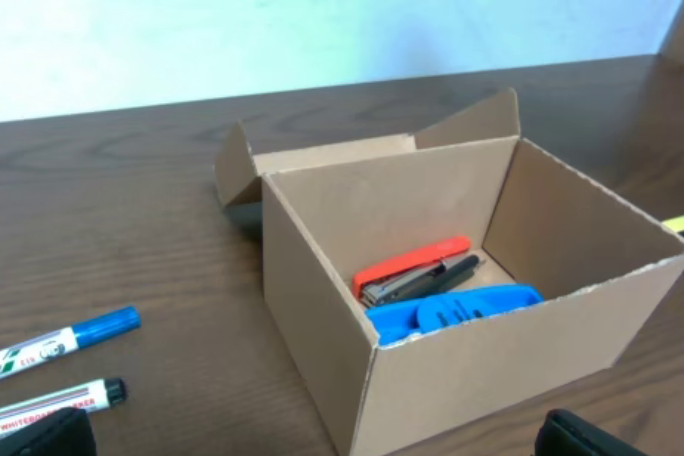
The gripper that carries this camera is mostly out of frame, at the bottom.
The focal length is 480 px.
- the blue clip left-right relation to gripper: Right
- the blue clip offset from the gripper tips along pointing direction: 0.177 metres
